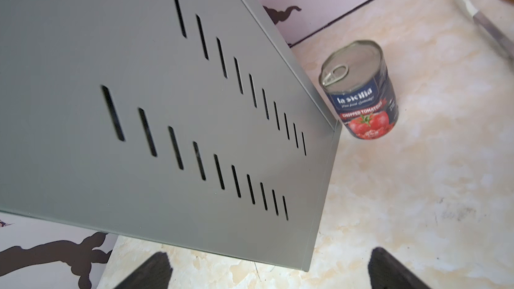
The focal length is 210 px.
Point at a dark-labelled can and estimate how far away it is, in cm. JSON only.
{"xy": [355, 83], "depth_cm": 22.8}
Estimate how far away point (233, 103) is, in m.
0.177
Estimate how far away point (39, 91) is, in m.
0.094
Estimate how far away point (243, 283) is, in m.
0.321
